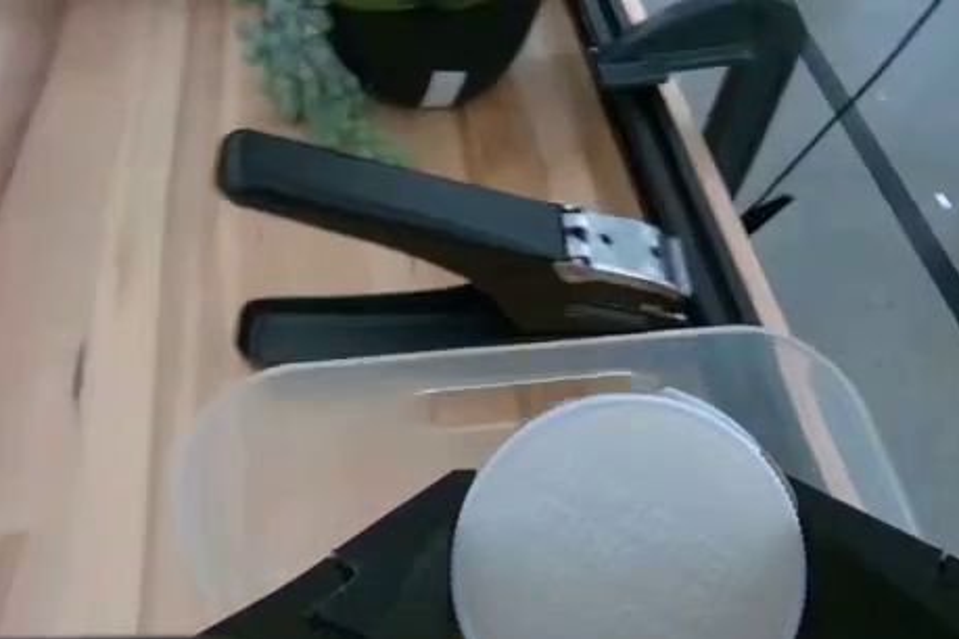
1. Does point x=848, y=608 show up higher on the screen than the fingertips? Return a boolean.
False
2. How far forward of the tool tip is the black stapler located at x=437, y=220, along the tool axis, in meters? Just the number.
0.080
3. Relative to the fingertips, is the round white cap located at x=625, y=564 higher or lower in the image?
Lower
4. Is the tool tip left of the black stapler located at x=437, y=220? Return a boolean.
False
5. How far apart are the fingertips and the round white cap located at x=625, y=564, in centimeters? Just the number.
2.6
